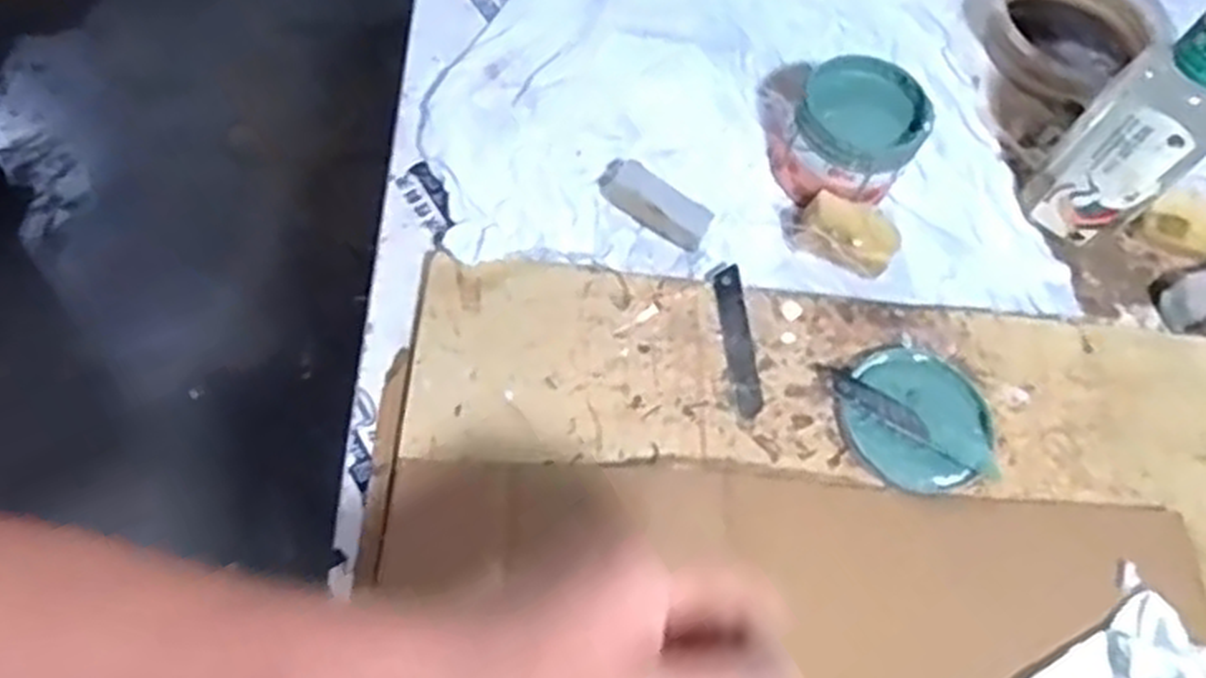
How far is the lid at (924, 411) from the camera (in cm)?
52.3
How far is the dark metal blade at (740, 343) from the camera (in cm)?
54.9
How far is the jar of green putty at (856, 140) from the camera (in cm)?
60.3
